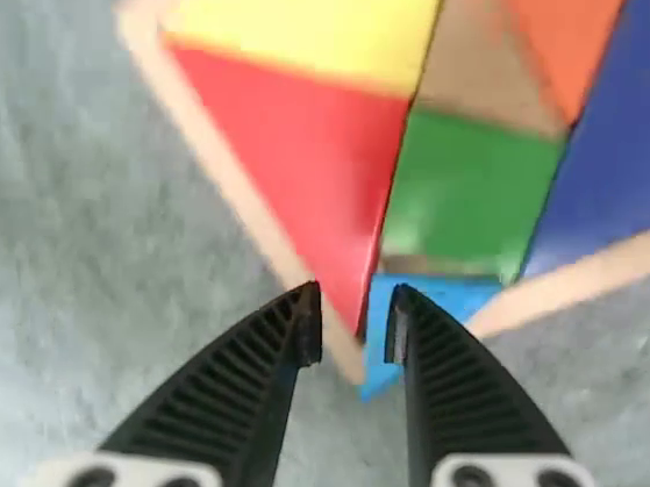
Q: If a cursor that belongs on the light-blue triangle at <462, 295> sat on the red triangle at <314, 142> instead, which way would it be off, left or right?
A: Left
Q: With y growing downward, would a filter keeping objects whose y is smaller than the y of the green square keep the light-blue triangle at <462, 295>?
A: No
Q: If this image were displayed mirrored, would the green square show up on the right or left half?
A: Left
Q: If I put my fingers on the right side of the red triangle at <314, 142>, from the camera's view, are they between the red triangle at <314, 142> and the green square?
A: Yes
